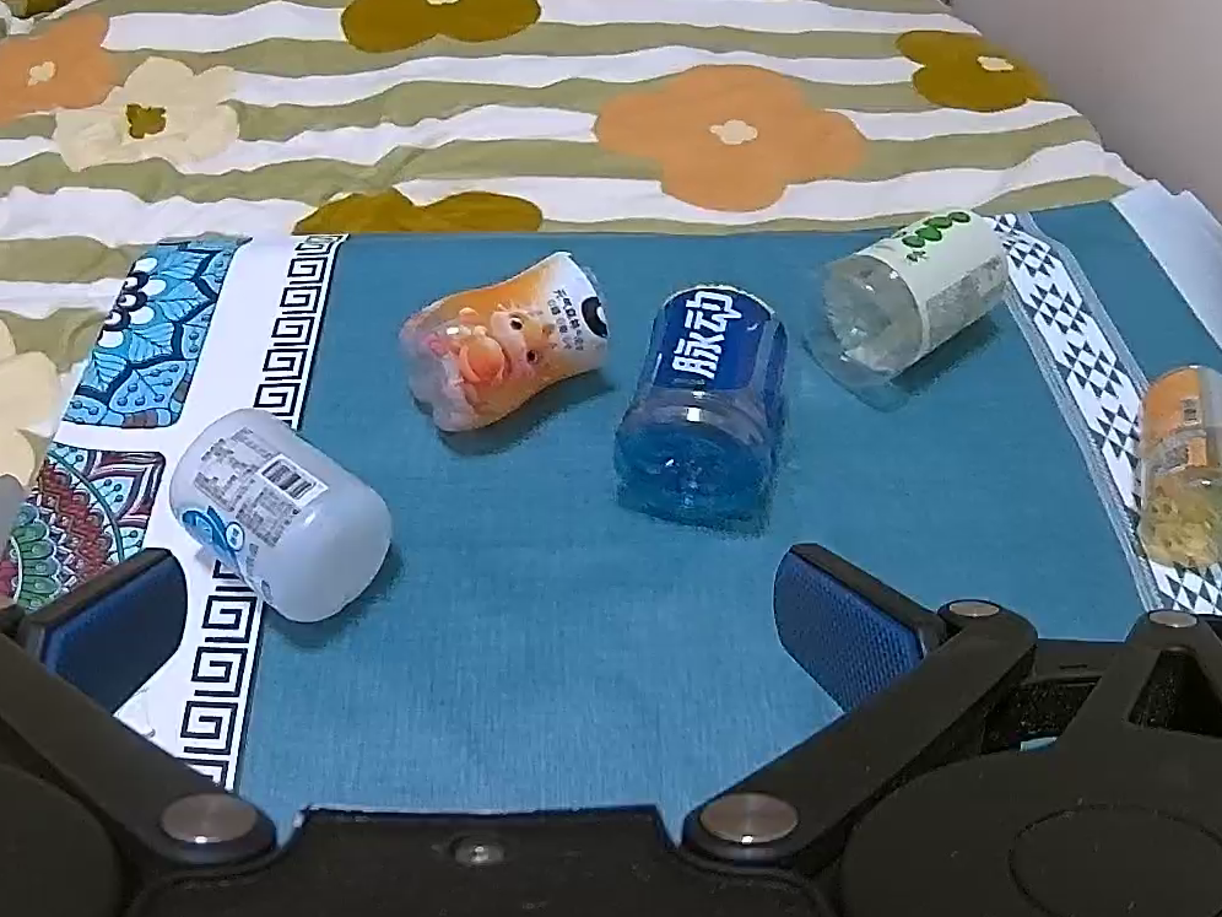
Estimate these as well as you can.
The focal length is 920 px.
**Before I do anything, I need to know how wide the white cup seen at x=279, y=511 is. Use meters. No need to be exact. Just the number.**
0.06

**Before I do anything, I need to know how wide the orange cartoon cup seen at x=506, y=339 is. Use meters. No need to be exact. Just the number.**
0.06

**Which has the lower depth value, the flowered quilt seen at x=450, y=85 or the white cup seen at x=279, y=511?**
white cup

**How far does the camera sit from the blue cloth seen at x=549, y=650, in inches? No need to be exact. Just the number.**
14

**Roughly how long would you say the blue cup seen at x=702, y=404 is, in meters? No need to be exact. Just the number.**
0.10

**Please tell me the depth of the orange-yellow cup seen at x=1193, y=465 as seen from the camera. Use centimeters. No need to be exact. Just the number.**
31

